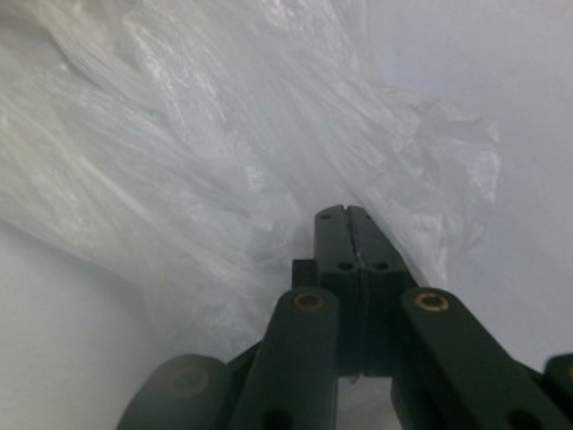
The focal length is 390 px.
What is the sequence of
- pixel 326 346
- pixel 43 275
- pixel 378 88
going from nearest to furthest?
pixel 326 346, pixel 43 275, pixel 378 88

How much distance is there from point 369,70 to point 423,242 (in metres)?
0.064

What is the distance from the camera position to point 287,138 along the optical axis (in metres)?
0.129

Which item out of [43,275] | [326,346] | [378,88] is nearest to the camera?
[326,346]

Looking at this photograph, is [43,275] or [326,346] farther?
[43,275]

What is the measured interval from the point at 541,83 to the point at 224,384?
0.158 meters

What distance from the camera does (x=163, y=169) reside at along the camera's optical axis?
0.122 meters

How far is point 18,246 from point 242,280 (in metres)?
0.061

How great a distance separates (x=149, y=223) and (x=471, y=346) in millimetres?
92

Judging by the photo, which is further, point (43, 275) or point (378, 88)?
point (378, 88)

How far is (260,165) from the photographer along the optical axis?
0.413ft

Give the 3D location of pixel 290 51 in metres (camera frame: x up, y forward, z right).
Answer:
(0.058, 0.136, 0.002)

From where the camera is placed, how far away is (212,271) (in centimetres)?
11.3

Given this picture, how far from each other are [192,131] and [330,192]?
0.048 meters

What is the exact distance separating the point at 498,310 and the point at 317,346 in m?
0.090

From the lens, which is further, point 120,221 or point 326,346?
point 120,221

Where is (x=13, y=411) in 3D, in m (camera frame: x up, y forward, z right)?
(-0.054, 0.111, -0.075)

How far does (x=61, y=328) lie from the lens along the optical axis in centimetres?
12.1

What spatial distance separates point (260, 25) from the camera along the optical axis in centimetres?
13.8

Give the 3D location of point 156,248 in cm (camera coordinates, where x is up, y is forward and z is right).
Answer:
(-0.9, 11.3, -3.7)

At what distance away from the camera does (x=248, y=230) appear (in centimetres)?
12.0

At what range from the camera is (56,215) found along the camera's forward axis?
0.366 ft

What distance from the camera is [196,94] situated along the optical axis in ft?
0.429
